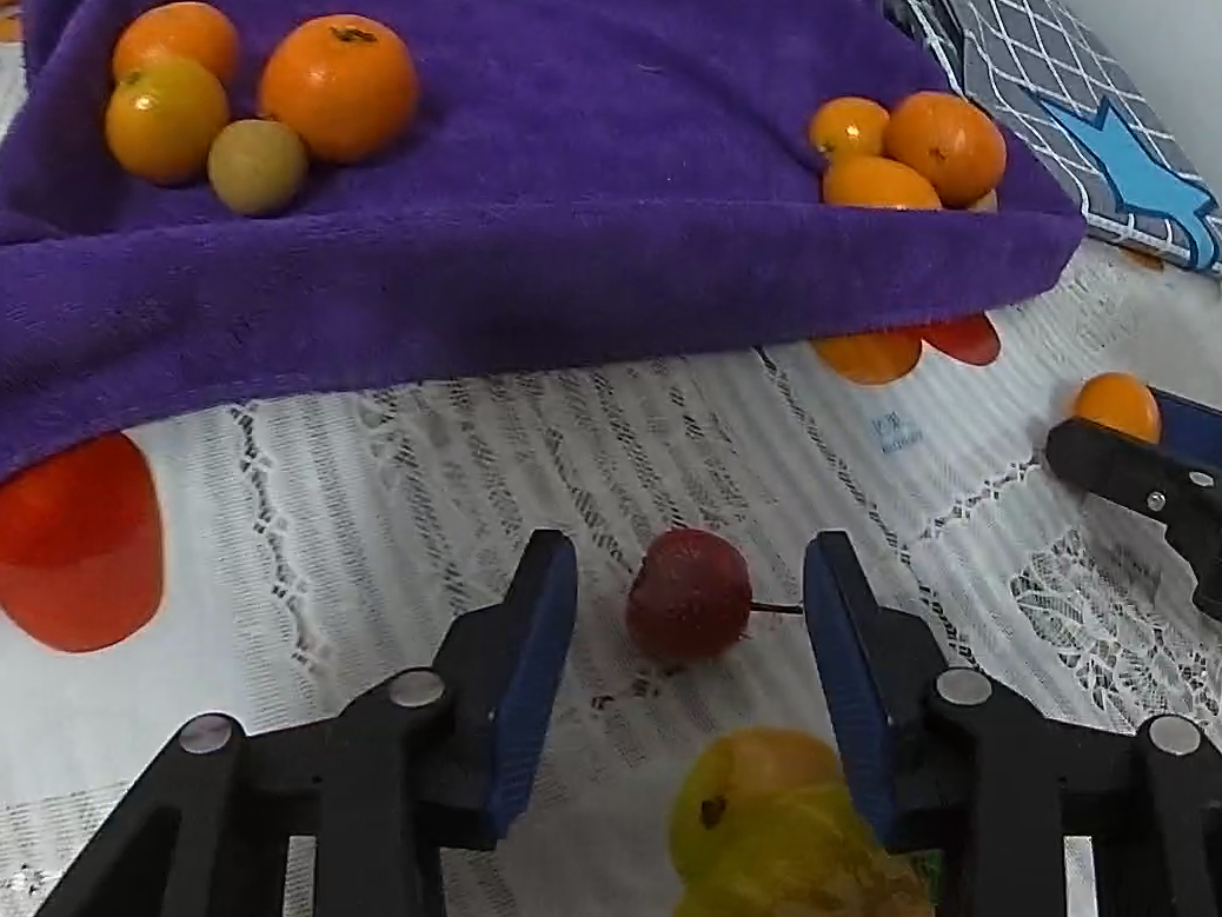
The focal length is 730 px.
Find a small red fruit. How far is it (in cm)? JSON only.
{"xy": [688, 609], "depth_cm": 11.7}
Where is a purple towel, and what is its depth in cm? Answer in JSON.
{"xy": [602, 178], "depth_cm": 20.5}
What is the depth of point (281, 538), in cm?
11.3
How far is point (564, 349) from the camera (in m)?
0.15
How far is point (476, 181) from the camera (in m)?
0.18
